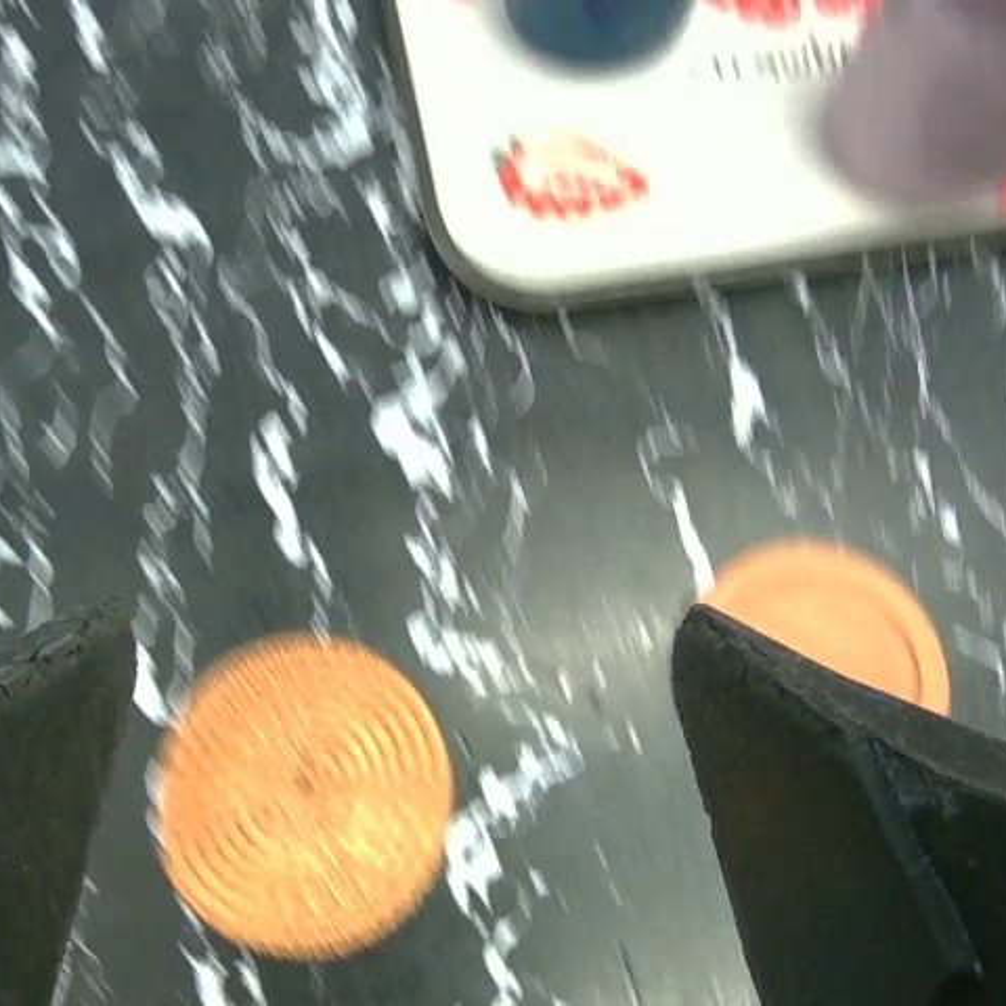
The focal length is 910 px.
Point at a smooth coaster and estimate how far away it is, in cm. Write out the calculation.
Location: (799, 587)
Edge pixels: (738, 558), (946, 662)
Size in pixels = sqrt((946 - 738)^2 + (662 - 558)^2) = 233 px
Real size ≈ 7.6 cm
Distance = focal length * real size / size in pixels = 910 * 7.6 / 233 = 29.7 cm
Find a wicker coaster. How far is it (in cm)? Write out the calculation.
Location: (304, 759)
Edge pixels: (161, 791), (452, 804)
Size in pixels = sqrt((452 - 161)^2 + (804 - 791)^2) = 291 px
Real size ≈ 9.6 cm
Distance = focal length * real size / size in pixels = 910 * 9.6 / 291 = 30.0 cm
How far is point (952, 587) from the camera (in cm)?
31.6
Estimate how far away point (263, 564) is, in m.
0.325
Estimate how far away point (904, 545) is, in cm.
32.1
